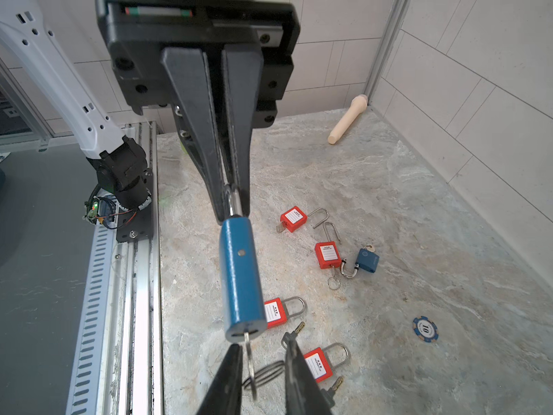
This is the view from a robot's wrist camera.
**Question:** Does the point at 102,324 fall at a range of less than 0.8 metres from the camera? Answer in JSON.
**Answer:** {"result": true}

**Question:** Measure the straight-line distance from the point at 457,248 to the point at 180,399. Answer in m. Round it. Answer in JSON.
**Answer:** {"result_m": 0.59}

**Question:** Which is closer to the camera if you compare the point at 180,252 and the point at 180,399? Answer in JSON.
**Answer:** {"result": "point at 180,399"}

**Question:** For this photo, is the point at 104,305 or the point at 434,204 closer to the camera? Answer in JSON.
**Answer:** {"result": "point at 104,305"}

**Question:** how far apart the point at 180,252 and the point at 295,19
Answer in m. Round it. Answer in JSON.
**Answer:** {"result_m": 0.42}

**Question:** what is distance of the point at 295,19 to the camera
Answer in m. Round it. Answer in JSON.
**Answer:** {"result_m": 0.14}

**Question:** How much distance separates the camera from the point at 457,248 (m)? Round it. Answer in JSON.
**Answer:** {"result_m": 0.52}

